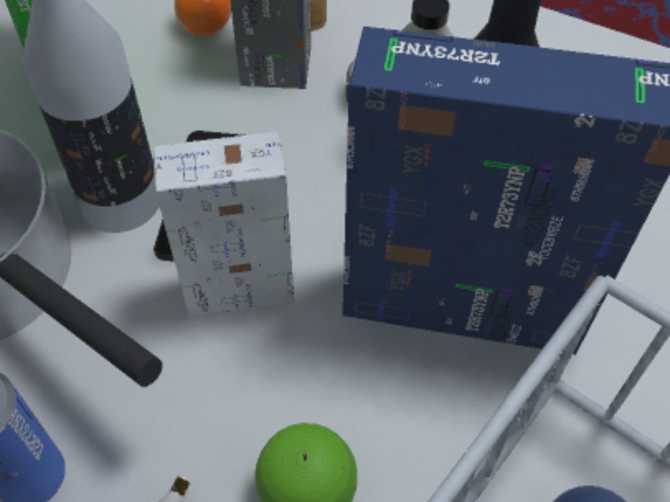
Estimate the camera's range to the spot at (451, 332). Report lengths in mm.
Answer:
About 707 mm.
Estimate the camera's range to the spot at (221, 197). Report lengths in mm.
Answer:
About 587 mm.
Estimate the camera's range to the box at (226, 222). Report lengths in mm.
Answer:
About 611 mm.
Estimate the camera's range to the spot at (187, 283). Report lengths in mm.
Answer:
About 670 mm.
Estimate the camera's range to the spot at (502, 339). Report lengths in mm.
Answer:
About 700 mm.
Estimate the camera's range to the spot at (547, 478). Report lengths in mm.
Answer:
About 643 mm.
